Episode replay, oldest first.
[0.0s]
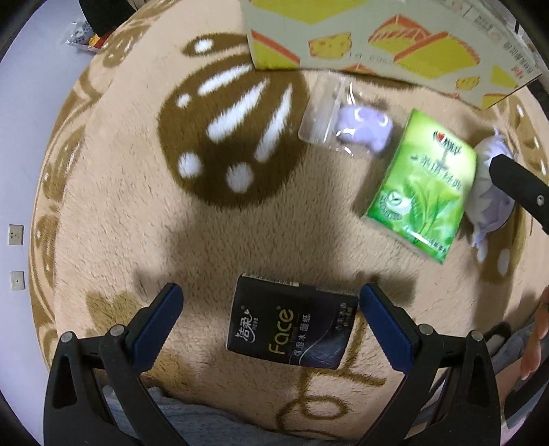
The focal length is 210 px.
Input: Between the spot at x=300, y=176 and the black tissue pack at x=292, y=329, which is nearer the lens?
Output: I'd say the black tissue pack at x=292, y=329.
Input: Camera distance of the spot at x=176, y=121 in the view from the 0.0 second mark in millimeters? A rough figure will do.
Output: 124 mm.
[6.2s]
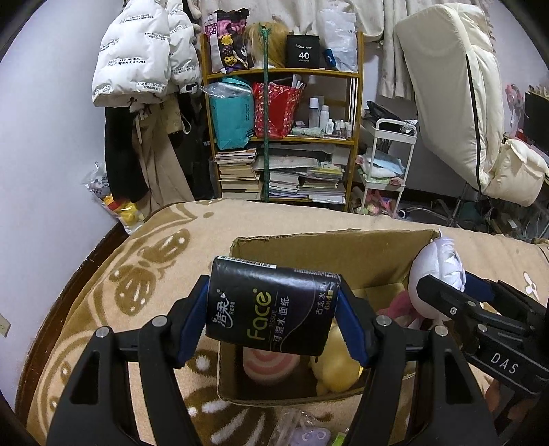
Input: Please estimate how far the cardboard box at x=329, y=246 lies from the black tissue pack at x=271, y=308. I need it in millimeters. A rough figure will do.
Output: roughly 130 mm
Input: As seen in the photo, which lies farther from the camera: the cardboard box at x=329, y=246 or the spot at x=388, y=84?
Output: I think the spot at x=388, y=84.
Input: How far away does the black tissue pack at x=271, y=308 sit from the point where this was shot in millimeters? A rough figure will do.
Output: Close to 95 mm.
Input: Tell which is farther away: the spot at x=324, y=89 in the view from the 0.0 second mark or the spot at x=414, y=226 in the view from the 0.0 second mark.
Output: I think the spot at x=324, y=89 in the view from the 0.0 second mark.
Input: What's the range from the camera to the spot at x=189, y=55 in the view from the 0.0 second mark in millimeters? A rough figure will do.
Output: Somewhere near 127 mm.
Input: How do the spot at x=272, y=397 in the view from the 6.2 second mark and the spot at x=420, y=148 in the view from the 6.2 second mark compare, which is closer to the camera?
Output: The spot at x=272, y=397 in the view from the 6.2 second mark, it seems.
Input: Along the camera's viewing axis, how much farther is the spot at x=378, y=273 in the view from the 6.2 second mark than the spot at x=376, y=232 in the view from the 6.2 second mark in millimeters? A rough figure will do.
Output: Approximately 44 mm.
